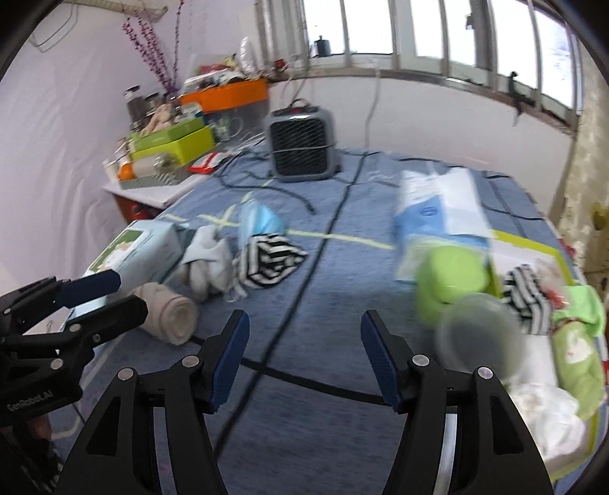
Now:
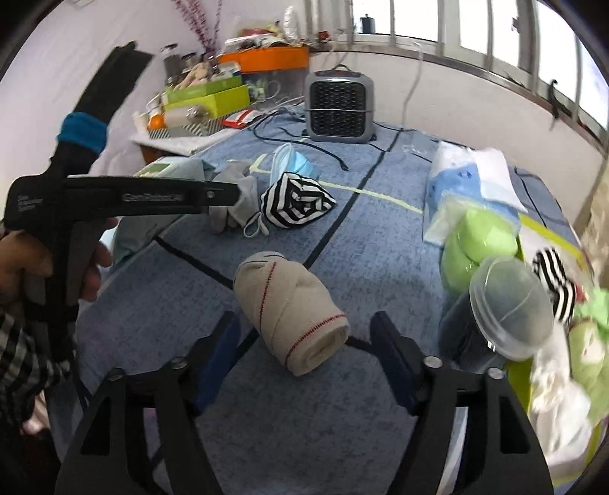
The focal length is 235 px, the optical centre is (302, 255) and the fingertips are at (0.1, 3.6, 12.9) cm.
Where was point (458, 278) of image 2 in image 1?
[430, 319]
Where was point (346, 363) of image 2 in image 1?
[333, 410]
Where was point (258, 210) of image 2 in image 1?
[234, 276]
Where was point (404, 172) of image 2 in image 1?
[370, 206]
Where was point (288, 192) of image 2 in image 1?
[258, 256]
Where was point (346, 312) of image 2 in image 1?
[327, 365]
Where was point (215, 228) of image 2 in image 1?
[198, 298]
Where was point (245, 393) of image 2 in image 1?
[248, 447]
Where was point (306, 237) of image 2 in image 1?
[282, 295]
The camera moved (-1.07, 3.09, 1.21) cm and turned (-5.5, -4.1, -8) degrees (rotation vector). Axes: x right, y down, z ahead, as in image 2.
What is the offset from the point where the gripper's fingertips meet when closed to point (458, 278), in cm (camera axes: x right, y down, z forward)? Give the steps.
In image 1: (430, 319)
Lens distortion: too large to triangulate
Estimated depth ≈ 14.9 cm
Right of the camera ≈ 11.8 cm
Down from the camera ≈ 1.8 cm
From the fingertips = (right, down, depth) - fingertips = (11.8, 1.8, 14.9) - (0.1, 3.6, 12.9) = (11.7, -1.8, 2.0) cm
Between the fingers? no
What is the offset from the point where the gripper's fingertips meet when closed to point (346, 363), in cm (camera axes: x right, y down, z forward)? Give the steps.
In image 1: (333, 410)
Lens distortion: too large to triangulate
Estimated depth ≈ 13.2 cm
Right of the camera ≈ 2.7 cm
Down from the camera ≈ 6.6 cm
From the fingertips = (right, down, depth) - fingertips = (2.7, 6.6, 13.2) - (0.1, 3.6, 12.9) = (2.6, 3.0, 0.3) cm
Between the fingers? no
